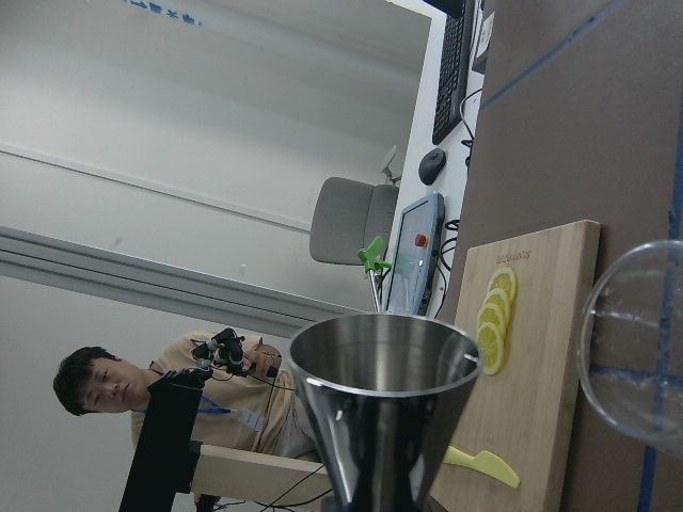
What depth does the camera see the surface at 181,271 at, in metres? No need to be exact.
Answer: 0.66 metres
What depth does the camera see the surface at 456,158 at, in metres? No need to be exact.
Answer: 1.14 metres
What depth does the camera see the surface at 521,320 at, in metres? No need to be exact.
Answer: 0.53 metres
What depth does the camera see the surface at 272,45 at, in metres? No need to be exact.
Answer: 2.50 metres
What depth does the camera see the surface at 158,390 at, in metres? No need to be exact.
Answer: 1.22 metres
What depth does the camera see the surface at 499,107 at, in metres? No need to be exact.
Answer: 0.75 metres
